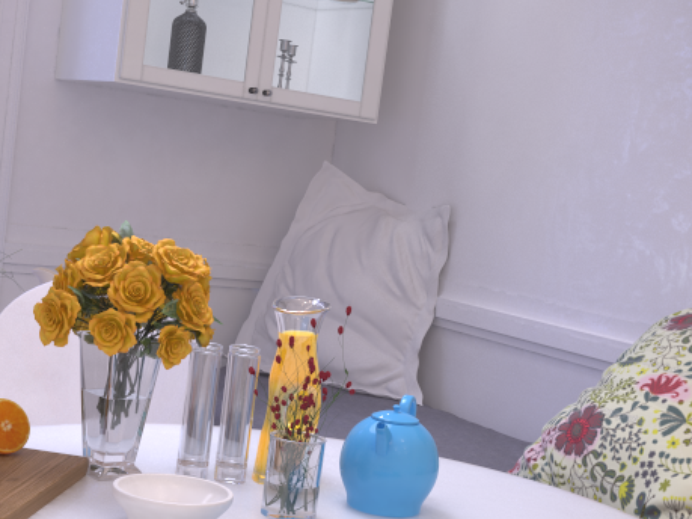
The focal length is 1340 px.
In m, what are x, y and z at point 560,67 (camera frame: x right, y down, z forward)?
(0.55, -0.49, 3.44)

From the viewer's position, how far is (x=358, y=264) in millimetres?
3828

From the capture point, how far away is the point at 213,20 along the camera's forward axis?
3519 millimetres

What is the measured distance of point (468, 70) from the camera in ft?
12.3

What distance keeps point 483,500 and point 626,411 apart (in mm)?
665

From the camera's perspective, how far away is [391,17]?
4.05m

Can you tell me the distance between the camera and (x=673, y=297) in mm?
3072

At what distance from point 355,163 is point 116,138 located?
0.75 m

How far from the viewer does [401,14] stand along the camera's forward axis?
4009 millimetres

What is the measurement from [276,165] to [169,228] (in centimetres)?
41

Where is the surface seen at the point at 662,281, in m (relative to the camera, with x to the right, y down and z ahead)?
(0.74, 0.05, 3.10)

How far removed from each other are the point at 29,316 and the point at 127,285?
0.79 m

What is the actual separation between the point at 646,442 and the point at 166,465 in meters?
0.98

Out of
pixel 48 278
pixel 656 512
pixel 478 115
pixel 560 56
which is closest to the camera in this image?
pixel 656 512

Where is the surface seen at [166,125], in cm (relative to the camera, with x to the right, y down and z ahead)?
(-52, -39, 392)

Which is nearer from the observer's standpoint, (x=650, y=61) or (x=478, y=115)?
(x=650, y=61)

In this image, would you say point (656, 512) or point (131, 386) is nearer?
point (131, 386)

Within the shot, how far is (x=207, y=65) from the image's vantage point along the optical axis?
353 centimetres

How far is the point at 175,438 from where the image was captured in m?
2.14

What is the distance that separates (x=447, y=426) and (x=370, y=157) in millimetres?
1030

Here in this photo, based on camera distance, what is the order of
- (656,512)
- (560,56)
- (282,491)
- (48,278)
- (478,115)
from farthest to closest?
(478,115), (560,56), (48,278), (656,512), (282,491)

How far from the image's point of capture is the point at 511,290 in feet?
11.6

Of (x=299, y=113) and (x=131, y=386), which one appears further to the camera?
(x=299, y=113)
